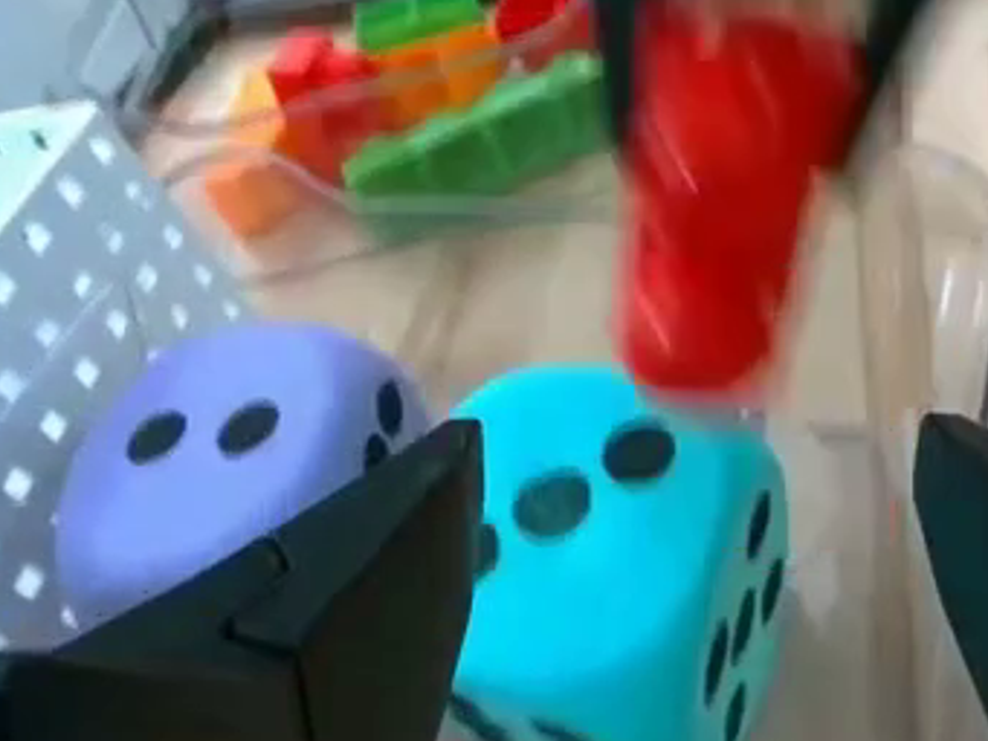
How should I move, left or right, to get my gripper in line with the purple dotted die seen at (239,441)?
left
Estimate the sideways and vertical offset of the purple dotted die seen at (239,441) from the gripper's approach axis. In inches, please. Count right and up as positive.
[-4.2, -2.5]
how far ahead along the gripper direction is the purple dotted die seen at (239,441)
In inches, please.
4.5
